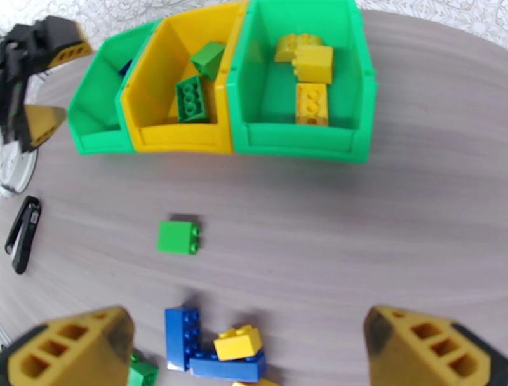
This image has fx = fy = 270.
If detections are sorted by top-left-origin y in ascending order, which comes first, the yellow brick at x=238, y=343 or the loose green brick at x=178, y=237?
1. the loose green brick 2. the yellow brick
Answer: 1. the loose green brick
Annotating this image, I draw a line starting at the loose green brick at x=178, y=237 and ending at the gripper. Does it head left or right?
1. left 2. right
Answer: 2. right
